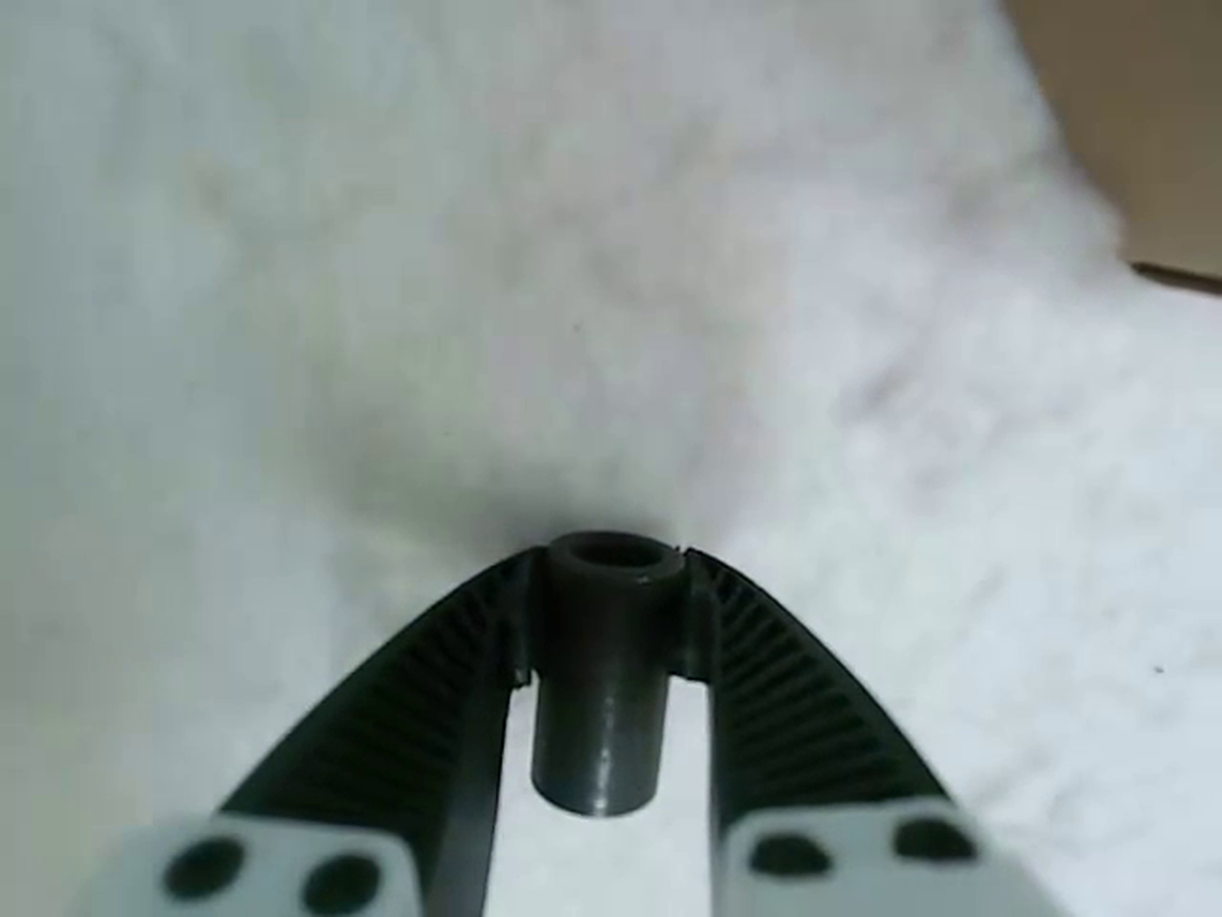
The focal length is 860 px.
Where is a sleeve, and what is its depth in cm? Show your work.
Location: (606, 686)
Opposite edges: (621, 533), (621, 814)
Size in the image = 814 − 533 = 281 px
True size ≈ 3.9 cm
Distance from the camera = focal length × true size ÷ size in the image = 860 × 3.9 ÷ 281 = 11.9 cm
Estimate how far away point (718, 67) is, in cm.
11.3
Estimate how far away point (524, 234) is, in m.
0.117
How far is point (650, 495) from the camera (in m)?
0.129
